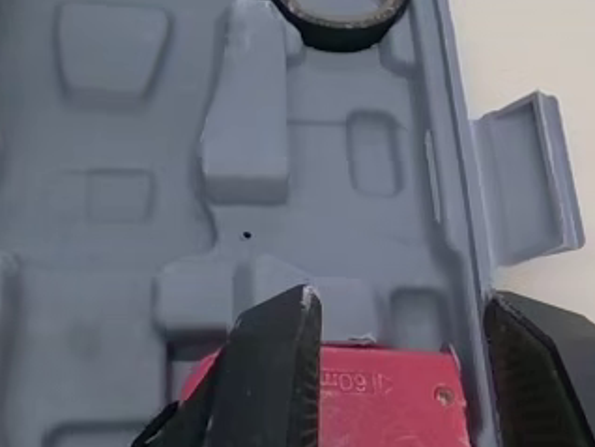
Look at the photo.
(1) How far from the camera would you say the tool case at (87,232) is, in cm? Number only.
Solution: 16.9
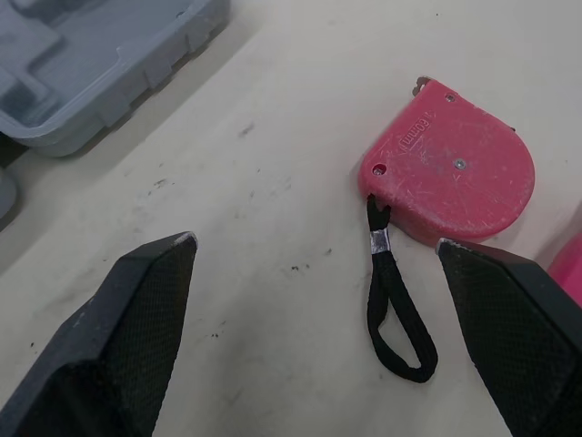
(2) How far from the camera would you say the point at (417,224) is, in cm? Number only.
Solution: 12.8
